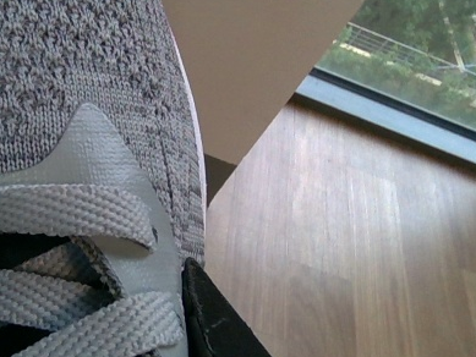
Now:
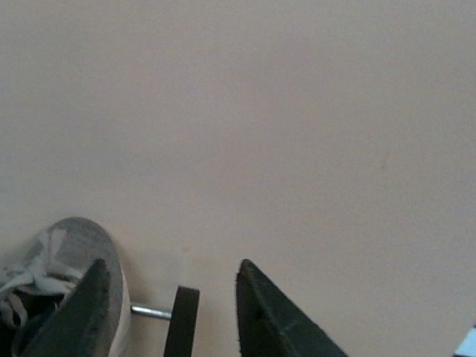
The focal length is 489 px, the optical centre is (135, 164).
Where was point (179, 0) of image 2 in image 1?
out of view
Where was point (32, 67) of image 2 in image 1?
out of view
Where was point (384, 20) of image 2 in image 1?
out of view
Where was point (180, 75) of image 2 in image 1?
out of view
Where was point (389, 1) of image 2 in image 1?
out of view
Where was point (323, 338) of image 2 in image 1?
on the gripper
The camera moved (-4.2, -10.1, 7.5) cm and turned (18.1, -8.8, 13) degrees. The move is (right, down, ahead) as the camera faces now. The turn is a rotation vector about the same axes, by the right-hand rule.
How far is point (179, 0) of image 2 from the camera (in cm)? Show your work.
In image 1: out of view, so can't triangulate
Depth by eye ≈ 30.5 cm
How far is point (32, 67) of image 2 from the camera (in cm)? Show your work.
In image 1: out of view, so can't triangulate
Depth by eye ≈ 34.9 cm
